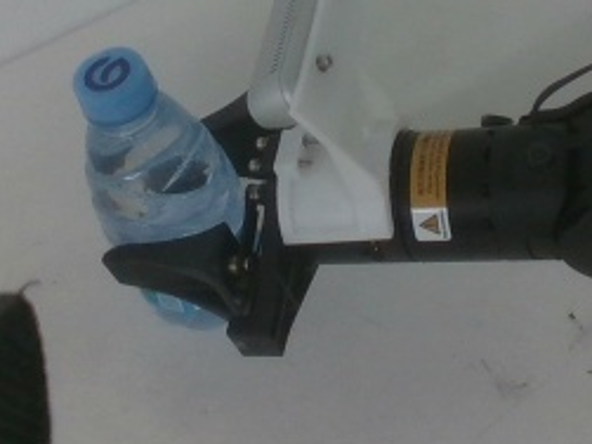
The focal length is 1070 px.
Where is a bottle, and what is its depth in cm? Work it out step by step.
Location: (149, 166)
Opposite edges: (85, 153), (211, 136)
Span in the image = sqrt((211 - 85)^2 + (153 - 136)^2) = 127 px
Physical span: about 5.3 cm
Distance from the camera = focal length * physical span / span in the image = 1070 * 5.3 / 127 = 44.7 cm
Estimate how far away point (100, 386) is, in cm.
53.1
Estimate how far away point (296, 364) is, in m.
0.528
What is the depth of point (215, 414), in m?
0.515
